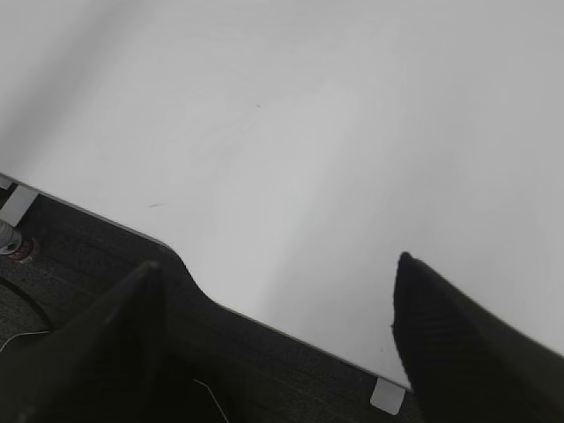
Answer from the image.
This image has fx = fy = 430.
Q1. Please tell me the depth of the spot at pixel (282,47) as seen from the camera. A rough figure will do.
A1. That's 40 centimetres.

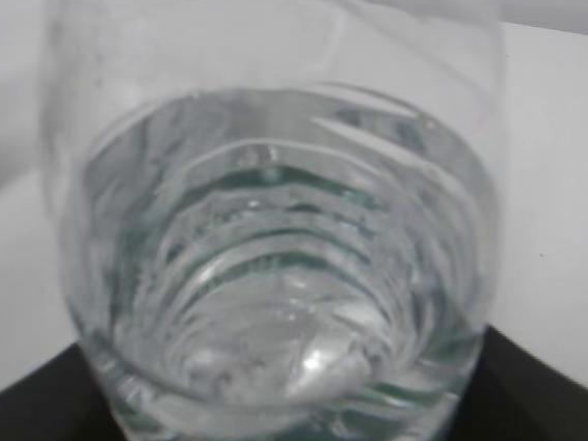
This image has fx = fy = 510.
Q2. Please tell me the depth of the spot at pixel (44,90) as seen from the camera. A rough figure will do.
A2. That's 35 centimetres.

